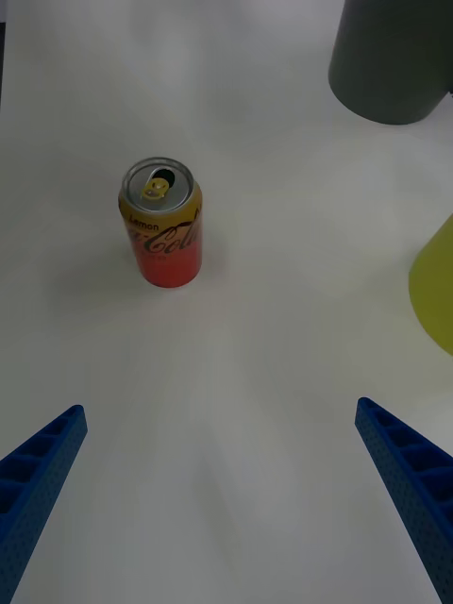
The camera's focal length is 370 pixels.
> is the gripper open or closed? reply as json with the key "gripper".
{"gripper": "open"}
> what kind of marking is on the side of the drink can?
it has dark cursive lettering printed across its side.
> What's the depth of the spot at pixel 40,361 in this frame? [meters]
0.331 meters
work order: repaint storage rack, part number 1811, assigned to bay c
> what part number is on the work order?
the part number on the work order is 1811.
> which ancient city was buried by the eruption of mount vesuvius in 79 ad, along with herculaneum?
pompeii was buried by that eruption.
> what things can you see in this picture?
there's a small drink can, a dark gray rounded object, a yellow-green rounded object and two blue gripper fingers over a pale surface.
